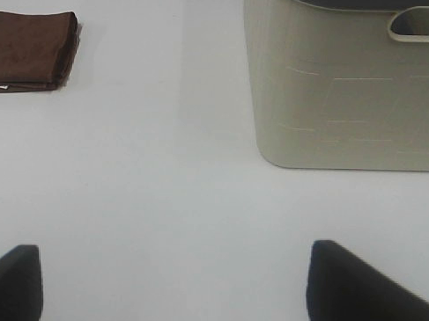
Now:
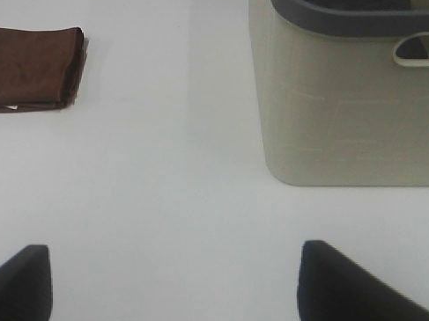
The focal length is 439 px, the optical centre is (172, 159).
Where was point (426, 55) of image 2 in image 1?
[421, 32]
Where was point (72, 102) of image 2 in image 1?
[64, 84]
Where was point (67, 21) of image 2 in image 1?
[61, 7]
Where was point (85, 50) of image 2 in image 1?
[78, 35]
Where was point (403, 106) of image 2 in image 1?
[396, 85]
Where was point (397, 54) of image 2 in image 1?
[392, 29]
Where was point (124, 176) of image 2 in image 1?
[115, 157]
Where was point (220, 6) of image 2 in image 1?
out of view
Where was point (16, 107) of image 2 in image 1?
[6, 87]
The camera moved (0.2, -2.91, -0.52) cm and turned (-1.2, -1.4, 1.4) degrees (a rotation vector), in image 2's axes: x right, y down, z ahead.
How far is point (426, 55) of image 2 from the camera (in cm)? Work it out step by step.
Match in image 1: (421, 32)
Lens distortion: small
Corrected for the turn = (421, 32) rotated by (1.2, 1.4, -1.4) degrees = (434, 14)
Disparity in y = 14 - 55 = -41 px
Pixels from centre = 14 - 159 = -145 px
Depth = (focal length × move down - pixels from centre × move ahead) / disparity = (439 × (-2.91) - (-145) × (-0.52)) / (-41) = (-1277.49 - 75.4) / (-41) = -1352.89 / (-41) = 33.0 cm
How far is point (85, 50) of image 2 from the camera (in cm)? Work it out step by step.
Match in image 1: (78, 35)
Lens distortion: small
Corrected for the turn = (78, 35) rotated by (1.2, 1.4, -1.4) degrees = (86, 28)
Disparity in y = 28 - 50 = -22 px
Pixels from centre = 28 - 159 = -131 px
Depth = (focal length × move down - pixels from centre × move ahead) / disparity = (439 × (-2.91) - (-131) × (-0.52)) / (-22) = (-1277.49 - 68.12) / (-22) = -1345.61 / (-22) = 61.2 cm
